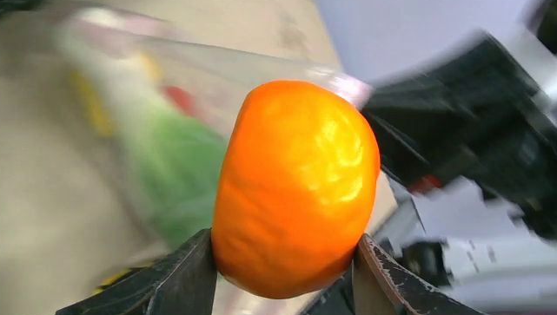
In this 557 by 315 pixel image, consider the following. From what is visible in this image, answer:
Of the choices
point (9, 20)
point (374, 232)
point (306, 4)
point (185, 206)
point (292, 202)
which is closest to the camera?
point (292, 202)

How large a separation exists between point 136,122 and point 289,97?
21.0cm

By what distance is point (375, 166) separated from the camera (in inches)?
5.03

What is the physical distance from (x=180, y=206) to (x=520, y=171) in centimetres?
25.5

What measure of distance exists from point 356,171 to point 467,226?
83.7cm

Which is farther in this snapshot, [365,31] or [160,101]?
[365,31]

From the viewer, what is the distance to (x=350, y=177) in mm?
119

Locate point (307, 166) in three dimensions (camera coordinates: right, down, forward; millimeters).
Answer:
(9, 3, 117)

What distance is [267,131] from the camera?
0.399 ft

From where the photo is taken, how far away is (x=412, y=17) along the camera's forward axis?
790 millimetres

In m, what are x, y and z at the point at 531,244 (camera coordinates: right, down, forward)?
(0.357, 0.122, 0.497)

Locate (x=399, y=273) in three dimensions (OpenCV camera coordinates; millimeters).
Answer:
(32, 31, 95)

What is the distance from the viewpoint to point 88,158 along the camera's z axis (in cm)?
37.8

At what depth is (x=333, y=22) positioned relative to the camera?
89.9cm

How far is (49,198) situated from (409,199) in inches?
30.14

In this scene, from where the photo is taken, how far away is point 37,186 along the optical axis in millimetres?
339

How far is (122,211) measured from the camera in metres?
0.39

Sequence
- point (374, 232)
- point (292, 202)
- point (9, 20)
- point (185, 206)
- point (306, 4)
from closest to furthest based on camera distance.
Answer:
point (292, 202)
point (185, 206)
point (9, 20)
point (374, 232)
point (306, 4)

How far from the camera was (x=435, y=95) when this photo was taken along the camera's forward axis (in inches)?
8.54

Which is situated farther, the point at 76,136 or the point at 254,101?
the point at 76,136

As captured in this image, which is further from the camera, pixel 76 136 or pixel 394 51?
pixel 394 51

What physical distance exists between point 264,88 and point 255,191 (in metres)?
0.04

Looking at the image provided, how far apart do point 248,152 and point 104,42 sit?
236 mm
